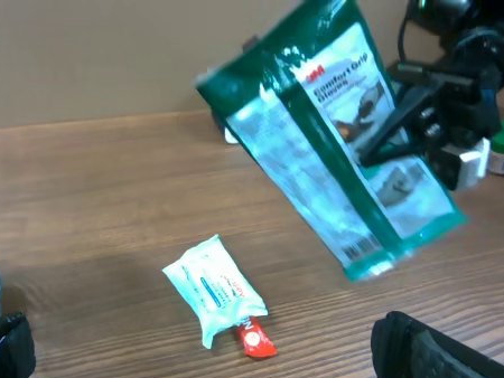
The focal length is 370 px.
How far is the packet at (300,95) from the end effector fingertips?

Estimated at 25.3 centimeters.

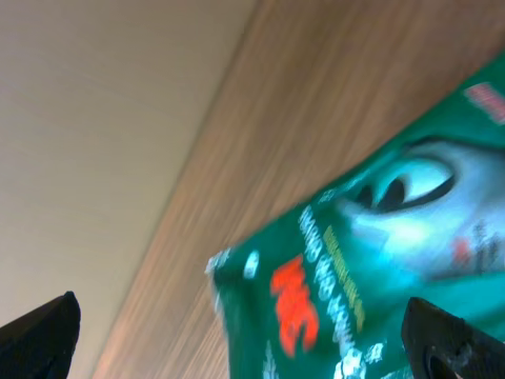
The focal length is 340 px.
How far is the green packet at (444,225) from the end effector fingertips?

Estimated at 13.8 centimeters.

